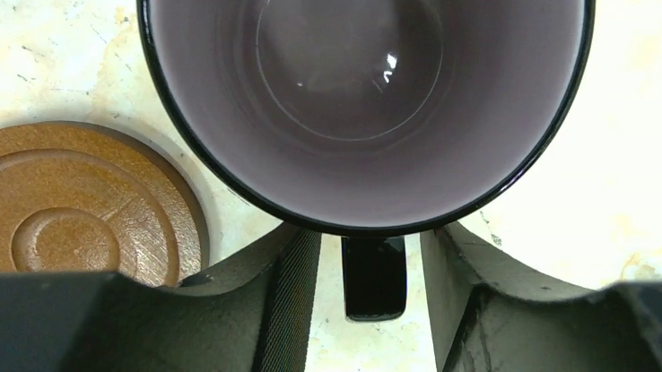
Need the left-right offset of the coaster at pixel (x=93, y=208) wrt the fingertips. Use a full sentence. The left-right offset of the coaster at pixel (x=93, y=208) with respect to the end effector is 11.4 cm left.
